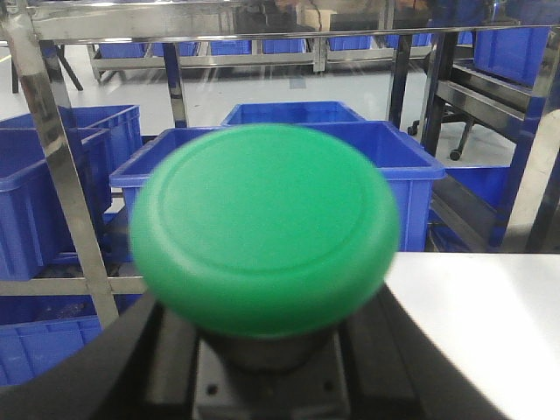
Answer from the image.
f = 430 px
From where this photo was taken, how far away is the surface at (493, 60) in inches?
About 46.8 inches

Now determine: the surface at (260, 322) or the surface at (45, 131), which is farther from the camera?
The surface at (45, 131)

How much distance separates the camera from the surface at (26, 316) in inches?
About 45.0 inches

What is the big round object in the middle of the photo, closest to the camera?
A green push button

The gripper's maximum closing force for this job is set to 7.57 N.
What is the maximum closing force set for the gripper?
The maximum closing force is set to 7.57 N.

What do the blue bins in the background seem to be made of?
Plastic

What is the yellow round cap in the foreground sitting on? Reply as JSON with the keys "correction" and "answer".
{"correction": "the round cap is green, not yellow", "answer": "a black base"}

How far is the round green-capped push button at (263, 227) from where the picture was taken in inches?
About 2.9 inches

